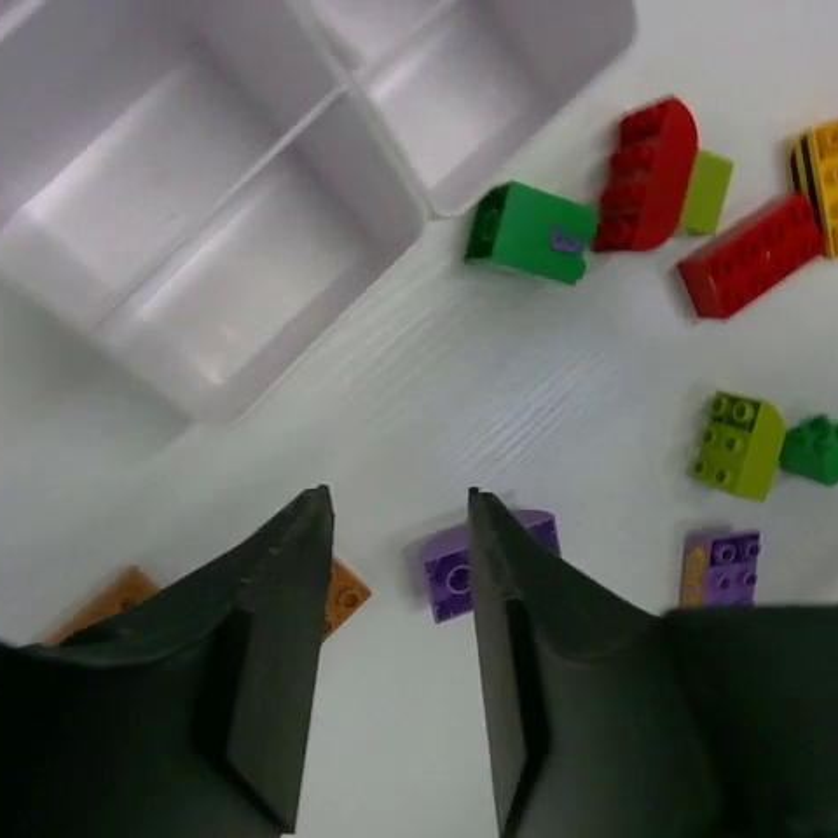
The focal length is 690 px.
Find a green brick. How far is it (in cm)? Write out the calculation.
Location: (529, 231)
Opposite edges: (475, 218), (587, 243)
Apparent size = sqrt((587 - 475)^2 + (243 - 218)^2) = 115 px
Real size: about 4.6 cm
Depth = focal length * real size / apparent size = 690 * 4.6 / 115 = 27.6 cm
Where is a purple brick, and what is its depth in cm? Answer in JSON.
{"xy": [444, 557], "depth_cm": 29.4}
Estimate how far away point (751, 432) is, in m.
0.318
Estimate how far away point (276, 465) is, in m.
0.284
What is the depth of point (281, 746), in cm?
10.0
